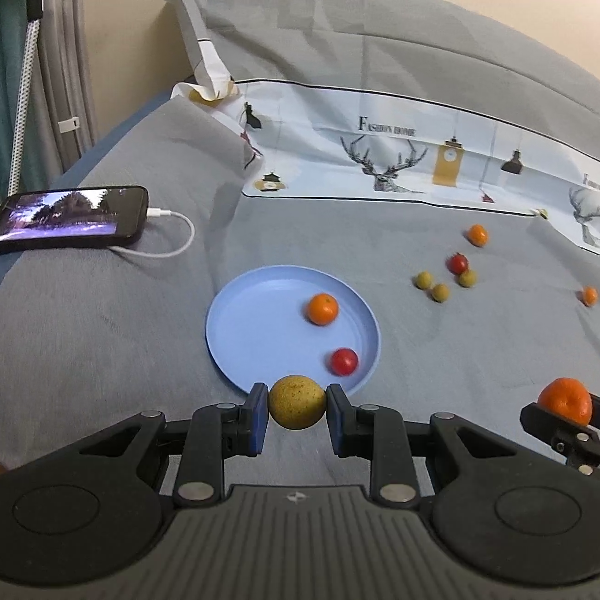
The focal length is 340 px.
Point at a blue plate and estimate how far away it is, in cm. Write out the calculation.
Position in the image: (258, 319)
Edges: (205, 328), (379, 329)
Span in the image = √((379 − 205)² + (329 − 328)²) = 174 px
Real span ≈ 19.8 cm
Depth = focal length × real span / span in the image = 340 × 19.8 / 174 = 38.7 cm
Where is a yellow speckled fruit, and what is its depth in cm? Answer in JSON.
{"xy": [297, 402], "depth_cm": 13.1}
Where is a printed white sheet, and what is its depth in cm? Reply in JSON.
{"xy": [401, 153], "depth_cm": 64.8}
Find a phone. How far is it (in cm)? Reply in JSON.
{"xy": [67, 224], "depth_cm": 23.7}
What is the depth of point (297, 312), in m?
0.418
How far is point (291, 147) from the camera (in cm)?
63.3
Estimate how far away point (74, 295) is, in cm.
21.9
